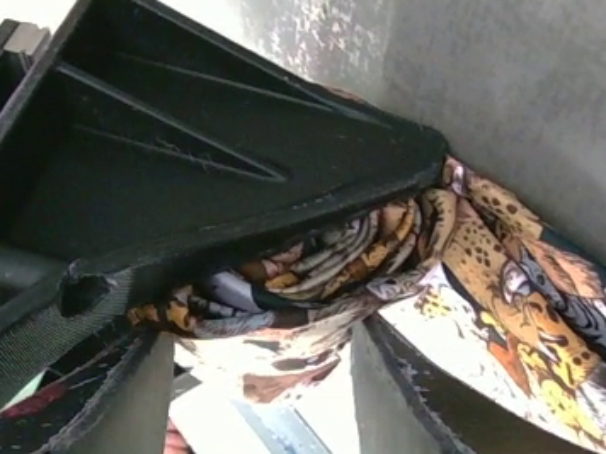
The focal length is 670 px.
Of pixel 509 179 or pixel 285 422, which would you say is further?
pixel 285 422

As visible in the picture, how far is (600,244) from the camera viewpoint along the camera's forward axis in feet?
0.413

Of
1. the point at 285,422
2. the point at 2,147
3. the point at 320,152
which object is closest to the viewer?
the point at 2,147

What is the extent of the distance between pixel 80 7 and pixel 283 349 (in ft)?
0.263

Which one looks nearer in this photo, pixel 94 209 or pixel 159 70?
pixel 94 209

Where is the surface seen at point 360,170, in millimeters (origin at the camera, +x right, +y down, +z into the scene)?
(11, -11, 133)

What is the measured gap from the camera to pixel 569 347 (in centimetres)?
13.8

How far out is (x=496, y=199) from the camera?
0.138 metres

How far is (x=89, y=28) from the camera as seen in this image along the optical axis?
0.133 metres

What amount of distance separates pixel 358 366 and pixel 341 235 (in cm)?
2.7

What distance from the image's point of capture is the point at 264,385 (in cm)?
15.0

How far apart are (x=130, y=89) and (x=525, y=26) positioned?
7.7 centimetres

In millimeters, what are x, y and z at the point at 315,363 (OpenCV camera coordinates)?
(3, 31, 151)

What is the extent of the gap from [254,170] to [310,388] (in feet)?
0.197

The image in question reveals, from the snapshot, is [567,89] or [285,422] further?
[285,422]

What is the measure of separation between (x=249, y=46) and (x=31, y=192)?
9.2 centimetres

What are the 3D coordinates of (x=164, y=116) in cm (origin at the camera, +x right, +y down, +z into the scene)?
(-2.7, -2.1, 12.8)

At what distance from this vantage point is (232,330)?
0.130 m

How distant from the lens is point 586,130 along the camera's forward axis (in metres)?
0.114

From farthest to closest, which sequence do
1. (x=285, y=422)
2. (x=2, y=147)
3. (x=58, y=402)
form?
(x=285, y=422) > (x=2, y=147) > (x=58, y=402)

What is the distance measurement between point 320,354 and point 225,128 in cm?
5.4

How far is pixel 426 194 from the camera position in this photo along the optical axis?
147 millimetres

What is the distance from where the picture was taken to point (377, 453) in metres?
0.115
